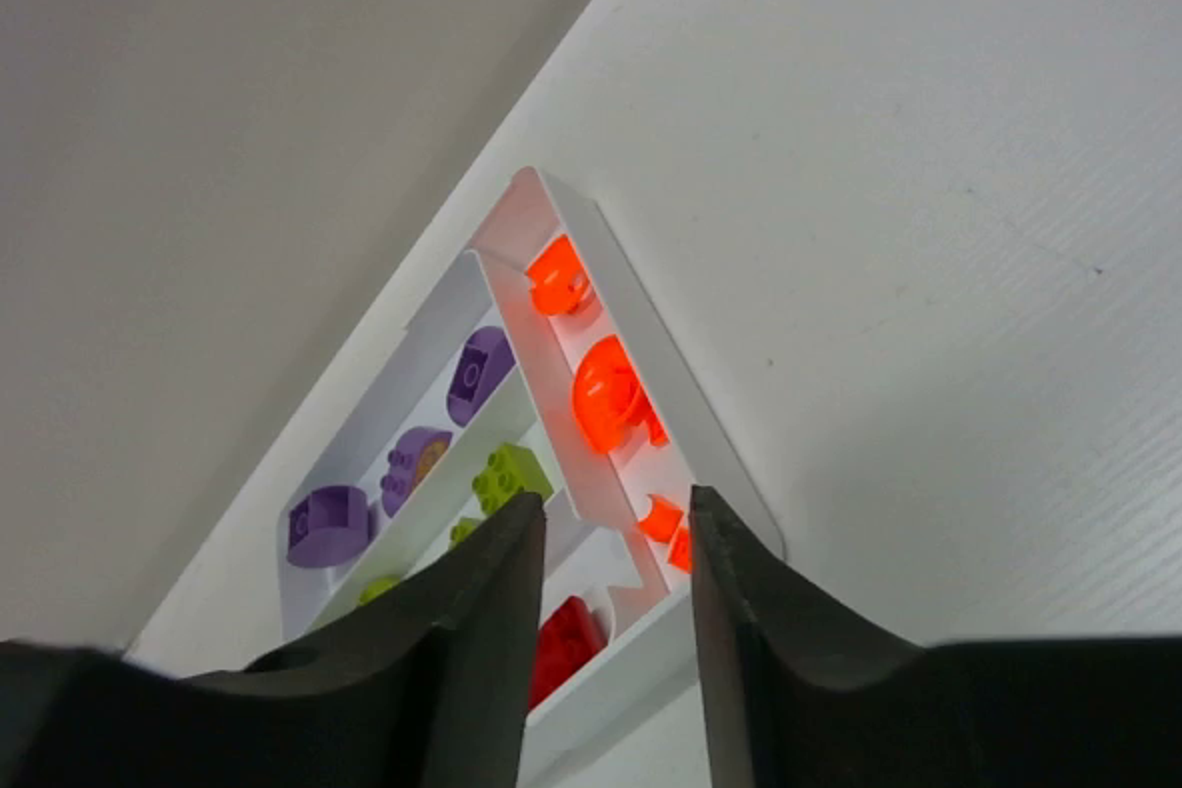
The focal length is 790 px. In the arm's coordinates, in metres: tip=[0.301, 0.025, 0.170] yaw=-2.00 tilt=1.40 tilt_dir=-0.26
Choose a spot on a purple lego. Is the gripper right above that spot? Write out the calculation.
Purple lego: pixel (331, 519)
Going straight down, the gripper lands at: (970, 613)
Error right in the picture ≈ -0.368 m
Error up in the picture ≈ 0.105 m
Picture right, in the arm's axes = (cos(yaw), sin(yaw)) = (cos(-2.00), sin(-2.00)) = (-0.416, -0.909)
Picture up, in the arm's axes = (-sin(yaw), cos(yaw)) = (0.909, -0.416)
Move = error right × picture right + error up × picture up = -0.368 × (-0.416, -0.909) + 0.105 × (0.909, -0.416) = (0.249, 0.291) m
Target = tip + move = (0.301, 0.025) + (0.249, 0.291) = (0.550, 0.316) m
Length of the move = √(0.249² + 0.291²) = 0.383 m
Lined up (within 0.02 m)? 0.383 ≥ 0.02, so no
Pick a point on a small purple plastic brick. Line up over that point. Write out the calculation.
Small purple plastic brick: pixel (415, 453)
Going straight down, the gripper lands at: (970, 613)
Error right in the picture ≈ -0.296 m
Error up in the picture ≈ 0.133 m
Picture right, in the arm's axes = (cos(yaw), sin(yaw)) = (cos(-2.00), sin(-2.00)) = (-0.416, -0.909)
Picture up, in the arm's axes = (-sin(yaw), cos(yaw)) = (0.909, -0.416)
Move = error right × picture right + error up × picture up = -0.296 × (-0.416, -0.909) + 0.133 × (0.909, -0.416) = (0.244, 0.214) m
Target = tip + move = (0.301, 0.025) + (0.244, 0.214) = (0.545, 0.239) m
Length of the move = √(0.244² + 0.214²) = 0.325 m
Lined up before the move (within 0.02 m)? 0.325 ≥ 0.02, so no
